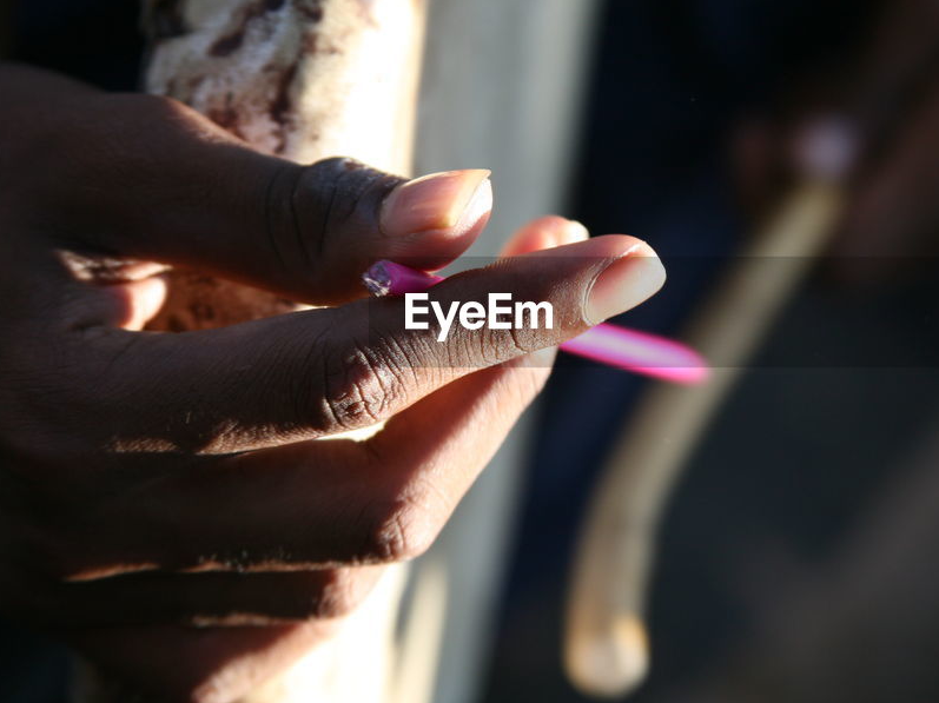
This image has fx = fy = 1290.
Can you estimate how wide the light-colored wooden stick at pixel column 672, row 443 actually is in millimeters?
=> 19
Next: the light-colored wooden stick at pixel column 672, row 443 or the pink pen at pixel column 588, row 344, which is closer to the camera?
=> pink pen
